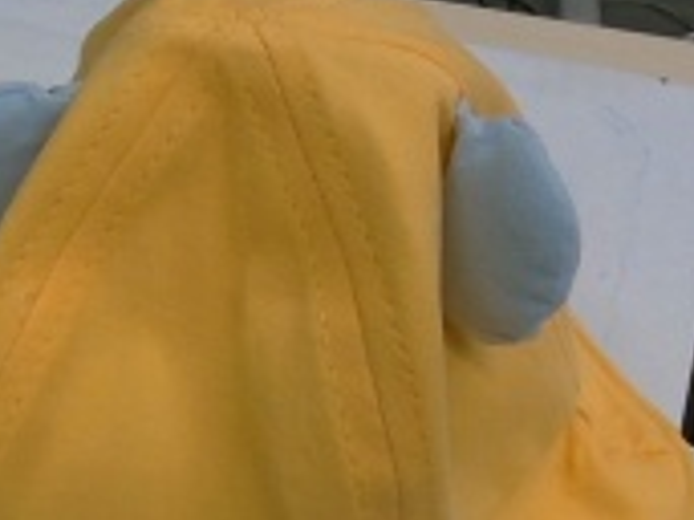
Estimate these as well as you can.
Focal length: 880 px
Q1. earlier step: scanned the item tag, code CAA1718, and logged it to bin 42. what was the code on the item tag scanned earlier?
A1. it was CAA1718

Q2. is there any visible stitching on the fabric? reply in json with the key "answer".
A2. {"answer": "yes"}

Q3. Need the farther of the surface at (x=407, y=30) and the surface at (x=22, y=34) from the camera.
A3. the surface at (x=22, y=34)

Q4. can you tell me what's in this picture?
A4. a close-up of yellow fabric with stitched seams and puffy light blue pieces on either side, in front of a pale surface.

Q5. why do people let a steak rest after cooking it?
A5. resting helps the meat hold on to its juices when you cut it.

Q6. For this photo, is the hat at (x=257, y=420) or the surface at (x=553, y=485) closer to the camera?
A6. the hat at (x=257, y=420)

